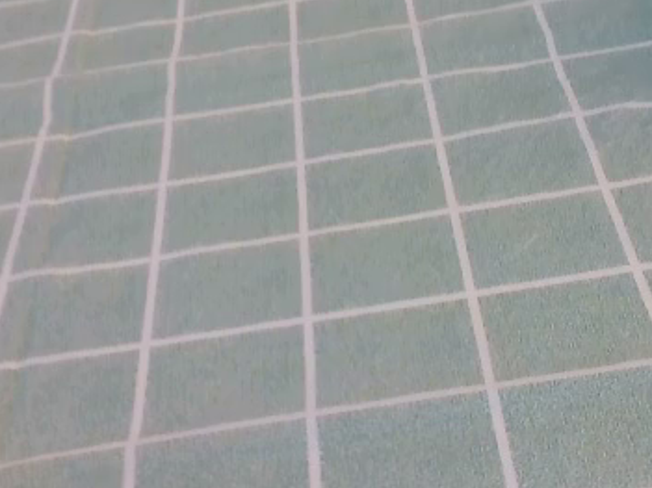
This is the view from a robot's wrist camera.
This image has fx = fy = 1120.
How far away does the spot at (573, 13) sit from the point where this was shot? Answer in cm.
about 42.4 centimetres
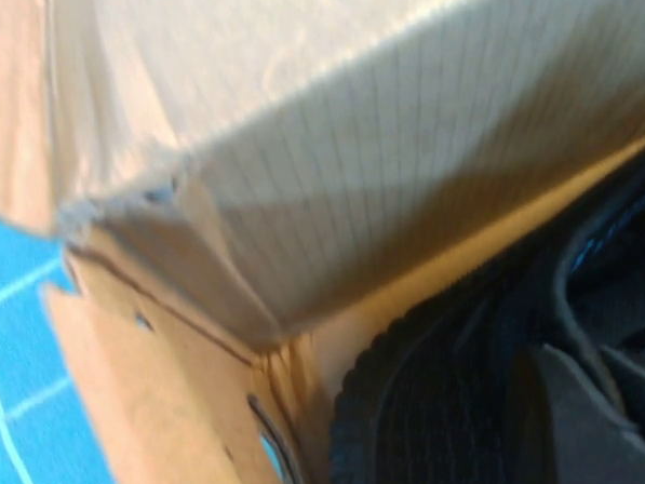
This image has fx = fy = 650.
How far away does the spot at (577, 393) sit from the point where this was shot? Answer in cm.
about 9.1 centimetres
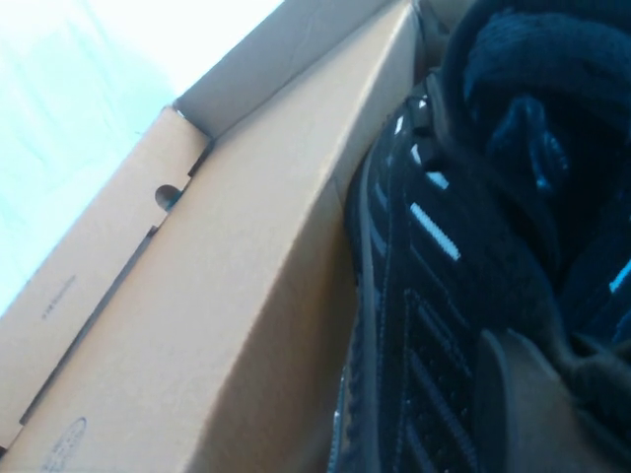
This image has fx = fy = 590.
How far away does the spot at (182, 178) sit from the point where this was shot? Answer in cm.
about 37.9 centimetres
